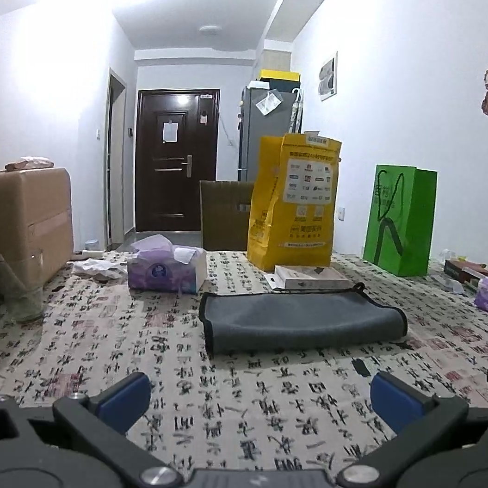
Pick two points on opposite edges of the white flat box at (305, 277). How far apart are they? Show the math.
Real size ≈ 15.2 cm
Edge pixels: (273, 277), (348, 279)
Size in pixels = √((348 - 273)² + (279 - 277)²) = 75 px
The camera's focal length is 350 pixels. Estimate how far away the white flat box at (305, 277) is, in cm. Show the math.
Depth = focal length × real size / size in pixels = 350 × 15.2 / 75 = 70.9 cm
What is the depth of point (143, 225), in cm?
469.4
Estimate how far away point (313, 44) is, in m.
2.50
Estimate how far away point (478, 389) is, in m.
0.35
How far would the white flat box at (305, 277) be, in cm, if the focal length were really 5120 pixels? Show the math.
Depth = focal length × real size / size in pixels = 5120 × 15.2 / 75 = 1037.7 cm
